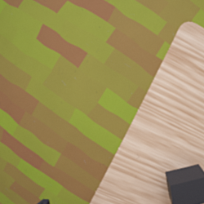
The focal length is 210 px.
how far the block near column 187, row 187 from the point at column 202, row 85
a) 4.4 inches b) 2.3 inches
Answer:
a)
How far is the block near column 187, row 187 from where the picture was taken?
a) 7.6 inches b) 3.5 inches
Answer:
a)
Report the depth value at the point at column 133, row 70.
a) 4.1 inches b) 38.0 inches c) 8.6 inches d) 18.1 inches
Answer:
c)
